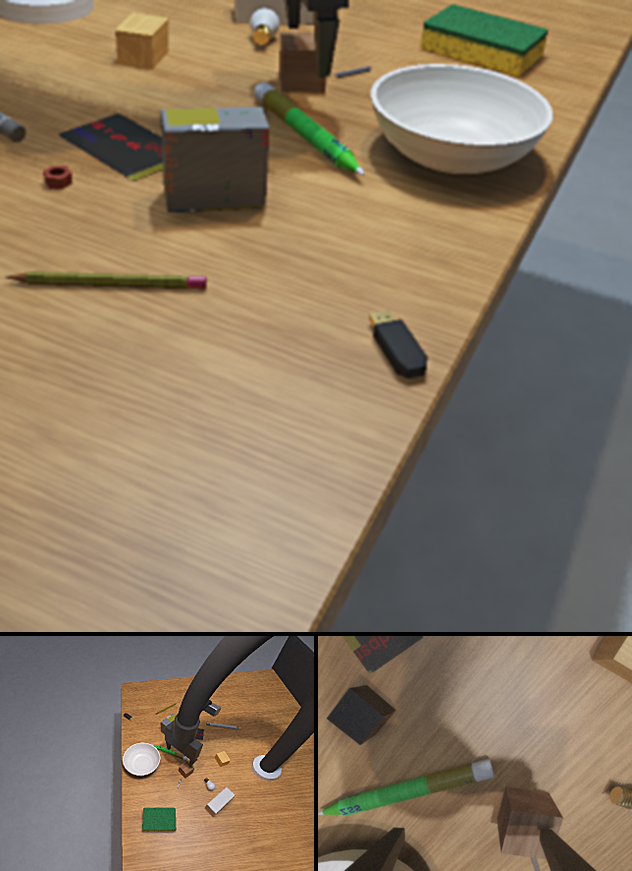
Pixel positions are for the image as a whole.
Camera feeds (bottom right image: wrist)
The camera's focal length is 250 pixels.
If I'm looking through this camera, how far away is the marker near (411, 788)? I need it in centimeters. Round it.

19 cm.

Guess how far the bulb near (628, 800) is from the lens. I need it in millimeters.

183 mm.

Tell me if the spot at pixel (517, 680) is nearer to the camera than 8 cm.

No.

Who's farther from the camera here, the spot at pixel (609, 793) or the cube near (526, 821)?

The spot at pixel (609, 793).

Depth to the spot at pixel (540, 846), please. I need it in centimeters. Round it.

18 cm.

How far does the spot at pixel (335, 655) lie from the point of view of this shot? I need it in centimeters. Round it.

17 cm.

